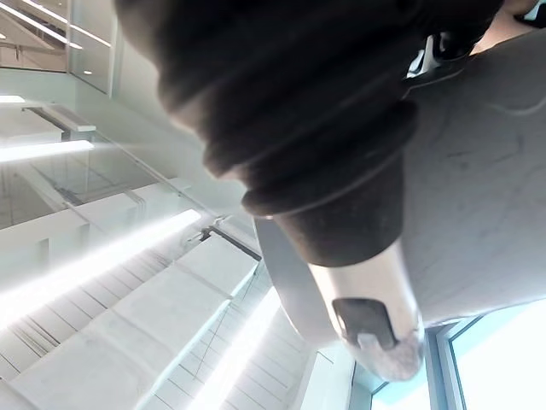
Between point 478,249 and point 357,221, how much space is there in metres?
0.042

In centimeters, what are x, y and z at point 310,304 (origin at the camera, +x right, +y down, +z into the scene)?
(1.8, 3.5, 10.2)

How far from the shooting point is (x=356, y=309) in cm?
8.0

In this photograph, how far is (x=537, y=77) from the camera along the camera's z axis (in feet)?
0.231

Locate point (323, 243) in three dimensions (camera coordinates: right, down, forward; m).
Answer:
(0.016, 0.008, 0.070)

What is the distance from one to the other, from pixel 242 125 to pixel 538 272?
98mm

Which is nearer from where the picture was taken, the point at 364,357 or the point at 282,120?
the point at 282,120

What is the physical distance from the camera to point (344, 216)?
65 millimetres

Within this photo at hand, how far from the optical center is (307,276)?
3.82 inches

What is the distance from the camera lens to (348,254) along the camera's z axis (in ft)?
0.232

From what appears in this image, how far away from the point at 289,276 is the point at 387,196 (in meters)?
0.049

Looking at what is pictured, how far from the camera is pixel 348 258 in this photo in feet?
0.234

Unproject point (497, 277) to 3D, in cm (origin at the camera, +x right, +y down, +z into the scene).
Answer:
(7.2, 1.9, 7.9)

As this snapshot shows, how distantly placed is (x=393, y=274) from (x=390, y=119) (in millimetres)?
43

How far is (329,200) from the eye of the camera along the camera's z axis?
62 mm

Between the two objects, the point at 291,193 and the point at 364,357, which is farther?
the point at 364,357

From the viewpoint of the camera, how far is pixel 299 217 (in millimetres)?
66

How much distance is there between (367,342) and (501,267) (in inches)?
1.83

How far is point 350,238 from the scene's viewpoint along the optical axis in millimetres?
68

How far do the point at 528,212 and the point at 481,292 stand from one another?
0.092ft
